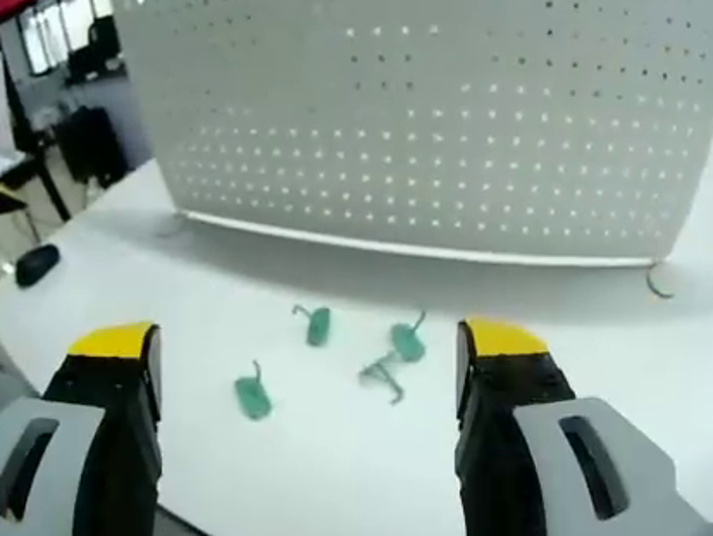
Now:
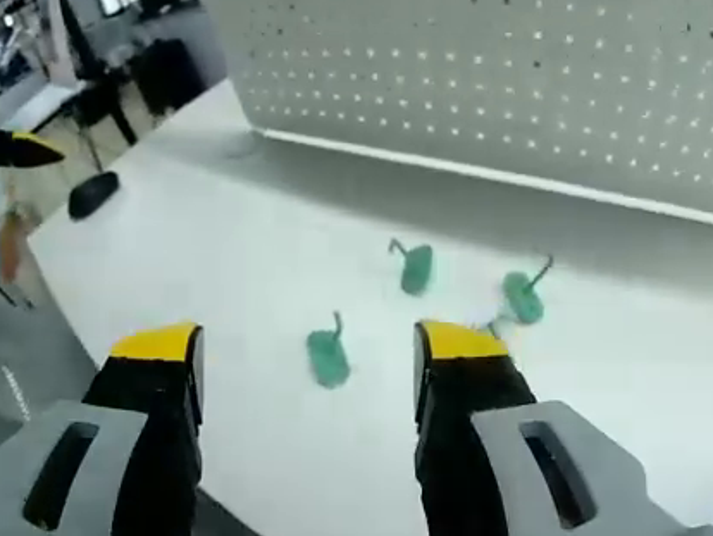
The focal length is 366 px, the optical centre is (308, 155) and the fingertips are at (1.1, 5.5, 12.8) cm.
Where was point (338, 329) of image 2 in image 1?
[258, 375]
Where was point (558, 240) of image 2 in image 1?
[438, 295]
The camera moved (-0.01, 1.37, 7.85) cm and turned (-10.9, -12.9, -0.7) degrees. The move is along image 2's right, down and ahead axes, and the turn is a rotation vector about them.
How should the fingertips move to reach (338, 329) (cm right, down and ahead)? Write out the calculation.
In image 1: (258, 375)
Lens distortion: too large to triangulate
Estimated depth ~ 25.2 cm
Right of the camera ~ 2.3 cm
Down from the camera ~ 13.1 cm
Offset = (right, down, depth) - fingertips = (2.3, 13.1, 25.2) - (1.1, 5.5, 12.8) = (1.2, 7.6, 12.4) cm
Between the fingers? no
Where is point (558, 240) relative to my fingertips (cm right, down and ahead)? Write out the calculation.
In image 1: (438, 295)
Lens distortion: too large to triangulate
Estimated depth ~ 25.2 cm
Right of the camera ~ 21.3 cm
Down from the camera ~ 7.2 cm
Offset = (right, down, depth) - fingertips = (21.3, 7.2, 25.2) - (1.1, 5.5, 12.8) = (20.2, 1.7, 12.4) cm
Between the fingers? no
